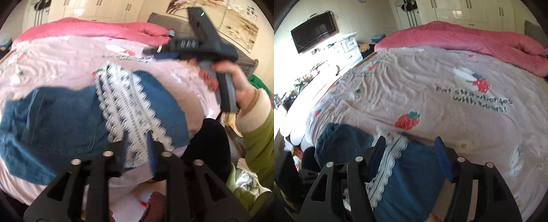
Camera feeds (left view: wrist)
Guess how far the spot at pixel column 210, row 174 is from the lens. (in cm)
4.8 centimeters
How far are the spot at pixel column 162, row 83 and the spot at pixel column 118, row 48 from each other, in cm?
32.1 centimeters
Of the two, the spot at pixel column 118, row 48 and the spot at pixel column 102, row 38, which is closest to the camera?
The spot at pixel column 118, row 48
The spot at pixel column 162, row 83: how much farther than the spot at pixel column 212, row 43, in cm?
23.2 centimeters
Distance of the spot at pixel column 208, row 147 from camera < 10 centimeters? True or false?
False
